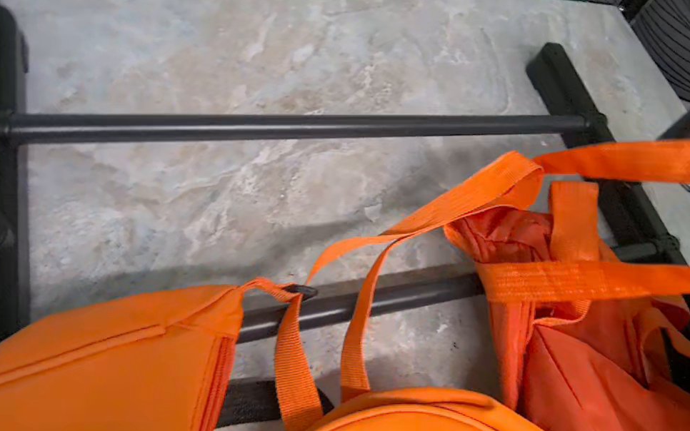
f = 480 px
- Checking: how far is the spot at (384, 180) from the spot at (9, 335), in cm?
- 29.0 centimeters
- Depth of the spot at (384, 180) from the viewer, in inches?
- 17.5 inches
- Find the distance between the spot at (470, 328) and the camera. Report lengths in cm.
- 38.6 centimeters
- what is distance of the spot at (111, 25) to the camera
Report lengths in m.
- 0.453 meters
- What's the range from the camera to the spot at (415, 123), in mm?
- 480 millimeters
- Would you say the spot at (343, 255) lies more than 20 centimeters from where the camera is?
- yes
